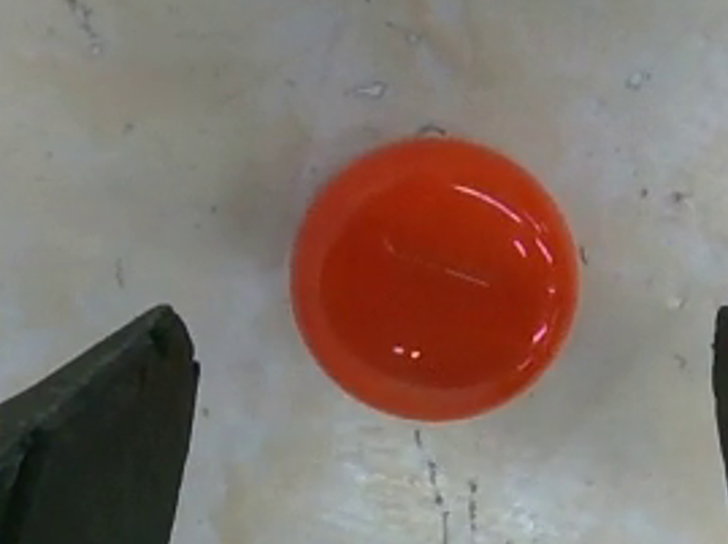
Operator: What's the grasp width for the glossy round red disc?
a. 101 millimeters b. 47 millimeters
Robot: b.
